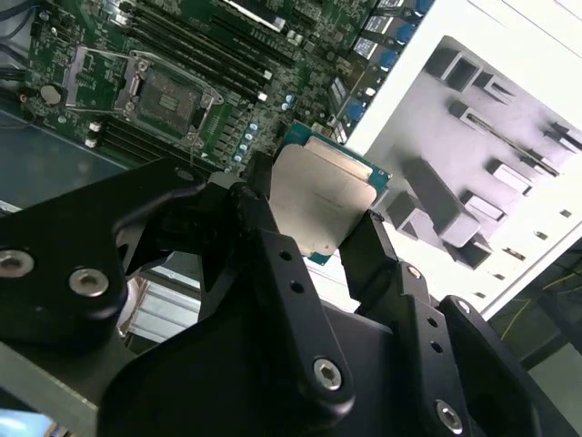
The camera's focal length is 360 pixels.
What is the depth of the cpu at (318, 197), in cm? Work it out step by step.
True size ≈ 4.1 cm
Edges: (272, 171), (358, 221)
Size in pixels = sqrt((358 - 272)^2 + (221 - 171)^2) = 99 px
Distance = focal length * true size / size in pixels = 360 * 4.1 / 99 = 14.9 cm
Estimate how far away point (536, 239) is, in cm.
48.4
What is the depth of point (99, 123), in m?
0.39
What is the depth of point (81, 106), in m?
0.39
